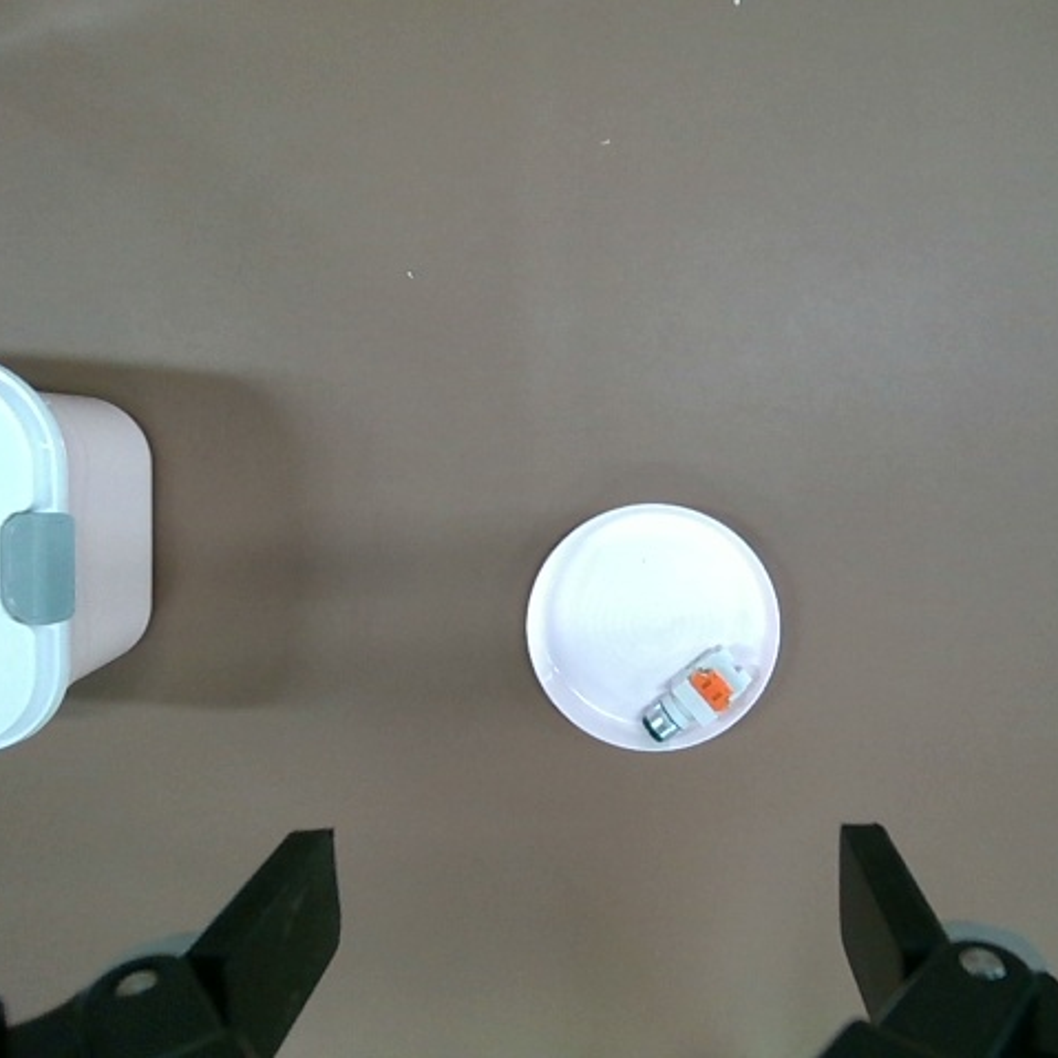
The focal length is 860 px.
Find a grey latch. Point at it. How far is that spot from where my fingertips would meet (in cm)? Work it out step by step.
Where the fingertips would meet: pixel (588, 842), depth ≈ 16.4 cm
Grey latch: pixel (38, 540), depth ≈ 47.7 cm
Forward = object depth − fingertip depth = 47.7 − 16.4 = 31.3 cm
Right of the fingertips ≈ -33.1 cm
Down from the fingertips ≈ -5.5 cm
Total distance = √(forward² + right² + down²) = √(31.3² + (-33.1)² + (-5.5)²) = 45.9 cm
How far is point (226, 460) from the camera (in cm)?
63.6
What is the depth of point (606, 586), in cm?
63.5
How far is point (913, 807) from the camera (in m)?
0.652
